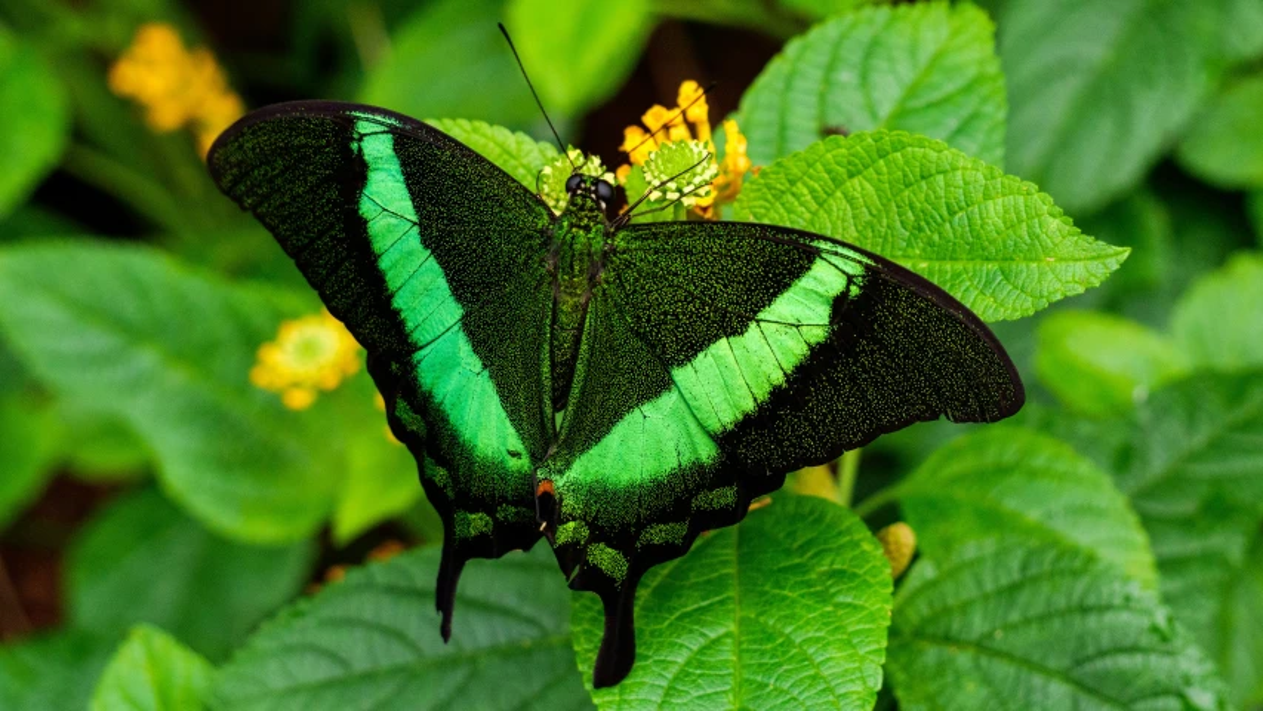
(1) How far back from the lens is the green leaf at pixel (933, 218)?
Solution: Looks like 0.180 m.
